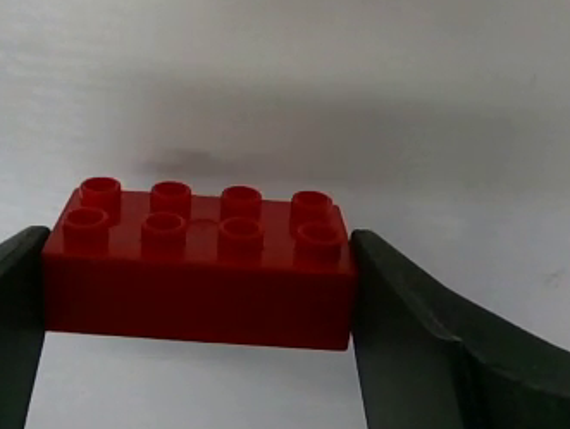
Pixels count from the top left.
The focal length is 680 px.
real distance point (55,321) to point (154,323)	0.8 inches
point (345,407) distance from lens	8.9 inches
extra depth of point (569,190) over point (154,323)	2.7 inches
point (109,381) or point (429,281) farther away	point (109,381)
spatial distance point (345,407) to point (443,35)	4.7 inches
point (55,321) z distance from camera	5.3 inches
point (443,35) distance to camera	7.2 inches
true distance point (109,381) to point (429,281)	5.4 inches
